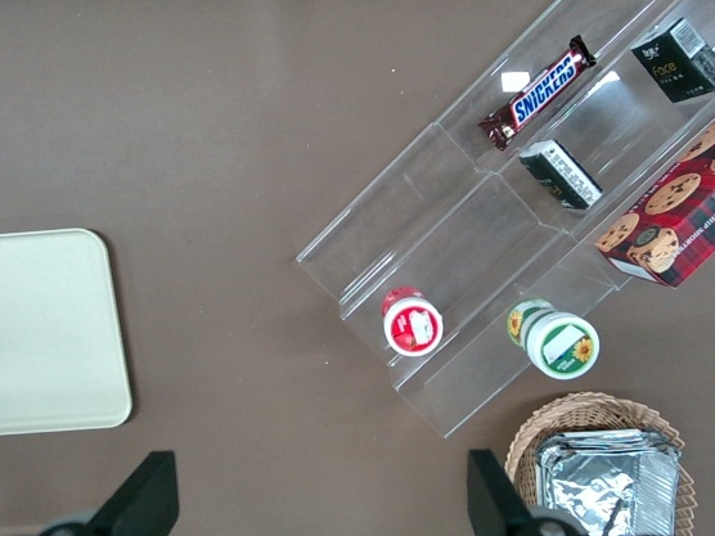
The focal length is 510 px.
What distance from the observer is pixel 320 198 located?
609 millimetres

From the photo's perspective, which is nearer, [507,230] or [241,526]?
[507,230]

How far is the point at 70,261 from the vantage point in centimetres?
62.4

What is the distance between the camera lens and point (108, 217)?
2.029 feet

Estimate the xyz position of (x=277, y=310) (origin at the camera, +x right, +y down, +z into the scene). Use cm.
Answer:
(-9.9, 5.3, 63.1)

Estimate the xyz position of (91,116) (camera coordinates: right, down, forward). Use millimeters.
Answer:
(-308, -176, 600)

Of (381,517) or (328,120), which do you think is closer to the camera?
(328,120)

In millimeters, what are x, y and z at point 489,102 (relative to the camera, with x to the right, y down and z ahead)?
(149, -188, 582)

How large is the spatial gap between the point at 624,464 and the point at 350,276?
39.1 centimetres

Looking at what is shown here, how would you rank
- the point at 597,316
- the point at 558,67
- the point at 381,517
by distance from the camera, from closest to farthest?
the point at 558,67
the point at 597,316
the point at 381,517

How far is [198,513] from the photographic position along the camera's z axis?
0.68m

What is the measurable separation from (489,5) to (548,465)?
53.4cm

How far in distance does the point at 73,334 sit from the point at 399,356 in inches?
15.99

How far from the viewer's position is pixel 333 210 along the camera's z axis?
610 mm

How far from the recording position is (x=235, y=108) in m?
0.59

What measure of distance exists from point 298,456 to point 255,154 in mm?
386

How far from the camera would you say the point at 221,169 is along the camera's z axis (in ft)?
1.99

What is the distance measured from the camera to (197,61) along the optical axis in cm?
58.7

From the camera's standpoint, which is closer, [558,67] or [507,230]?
[558,67]

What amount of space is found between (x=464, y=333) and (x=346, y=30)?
0.38 meters

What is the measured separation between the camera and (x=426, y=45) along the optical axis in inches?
22.83

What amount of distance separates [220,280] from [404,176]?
0.841ft

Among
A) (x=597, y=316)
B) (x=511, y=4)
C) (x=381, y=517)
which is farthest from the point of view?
(x=381, y=517)
